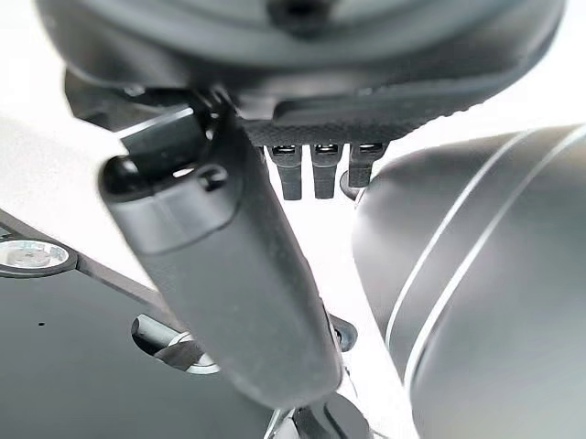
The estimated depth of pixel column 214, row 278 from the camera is 61 millimeters.
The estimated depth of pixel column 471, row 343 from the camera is 66 millimeters.
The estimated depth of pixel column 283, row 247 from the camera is 69 millimeters.
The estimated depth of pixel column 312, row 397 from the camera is 88 millimeters.
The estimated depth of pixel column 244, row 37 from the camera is 42 millimeters.
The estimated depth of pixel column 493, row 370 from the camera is 60 millimeters.
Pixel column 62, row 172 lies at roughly 632 millimeters from the camera.
